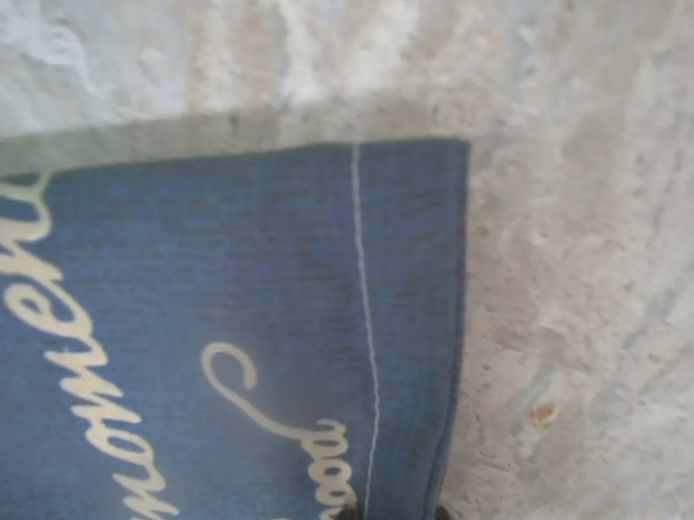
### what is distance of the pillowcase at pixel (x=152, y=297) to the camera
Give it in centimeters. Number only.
8.4

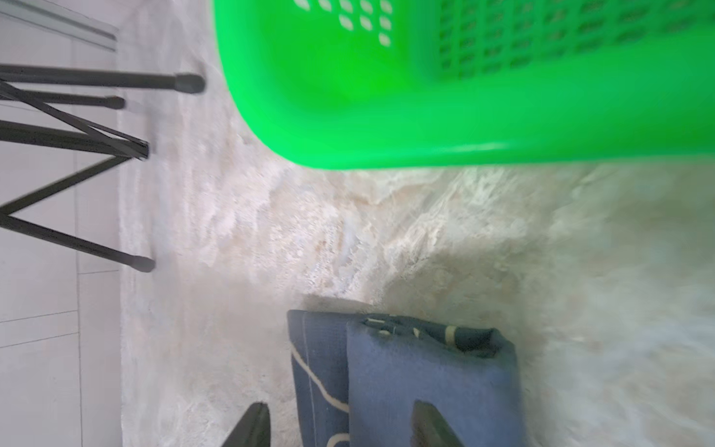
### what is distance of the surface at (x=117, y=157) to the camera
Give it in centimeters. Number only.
41.2

